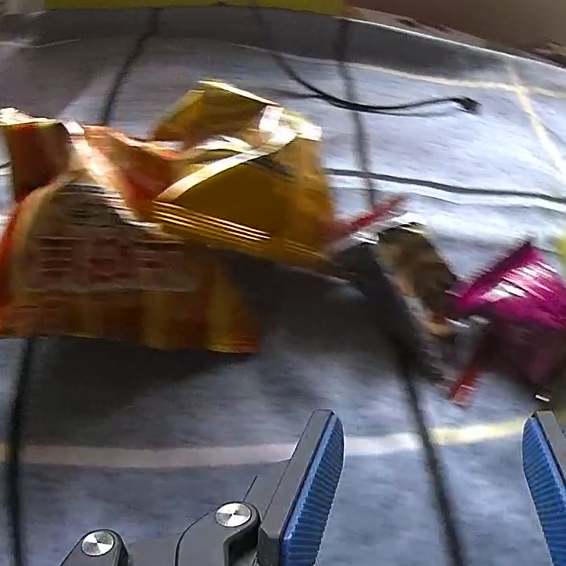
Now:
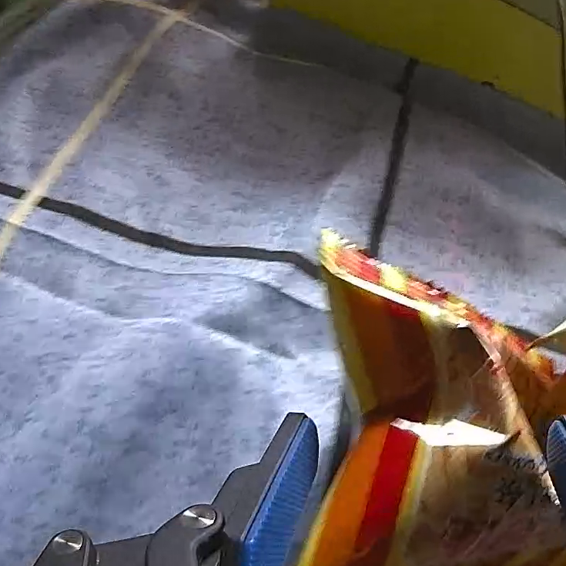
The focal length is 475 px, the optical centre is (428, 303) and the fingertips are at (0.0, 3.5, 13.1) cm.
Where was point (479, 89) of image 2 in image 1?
[211, 10]
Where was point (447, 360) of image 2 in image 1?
[54, 147]
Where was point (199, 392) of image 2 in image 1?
out of view
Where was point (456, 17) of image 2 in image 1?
out of view
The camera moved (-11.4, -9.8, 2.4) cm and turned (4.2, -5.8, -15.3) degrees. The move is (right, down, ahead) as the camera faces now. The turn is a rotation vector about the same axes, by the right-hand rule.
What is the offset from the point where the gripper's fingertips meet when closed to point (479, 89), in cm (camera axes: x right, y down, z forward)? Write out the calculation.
Same point in image 1: (211, 10)
Lens distortion: too large to triangulate
Depth ≈ 30.6 cm
Right of the camera ≈ 3.5 cm
Down from the camera ≈ -14.9 cm
From the fingertips = (right, down, depth) - fingertips = (3.5, -14.9, 30.6) - (0.0, 3.5, 13.1) = (3.5, -18.4, 17.5) cm
Between the fingers? no
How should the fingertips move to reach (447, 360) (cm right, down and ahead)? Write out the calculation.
Same point in image 1: (54, 147)
Lens distortion: too large to triangulate
Depth ≈ 12.2 cm
Right of the camera = (x - centre x) · depth / focal length = (447 - 428) · 12.2 / 475 = 0.5 cm
Down from the camera = (y - centre y) · depth / focal length = (360 - 303) · 12.2 / 475 = 1.5 cm
From the fingertips = (right, down, depth) - fingertips = (0.5, 1.5, 12.2) - (0.0, 3.5, 13.1) = (0.5, -2.0, -0.9) cm
Between the fingers? no
